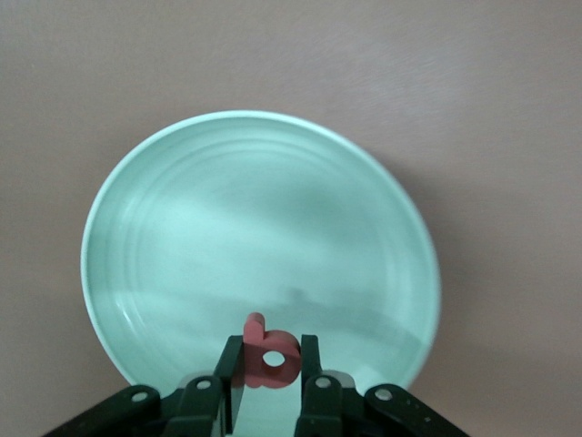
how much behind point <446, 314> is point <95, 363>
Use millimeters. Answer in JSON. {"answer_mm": 41}
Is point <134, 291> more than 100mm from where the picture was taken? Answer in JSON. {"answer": true}
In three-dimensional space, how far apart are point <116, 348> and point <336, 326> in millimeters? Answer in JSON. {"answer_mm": 135}
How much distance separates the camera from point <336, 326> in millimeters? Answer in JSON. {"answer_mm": 214}
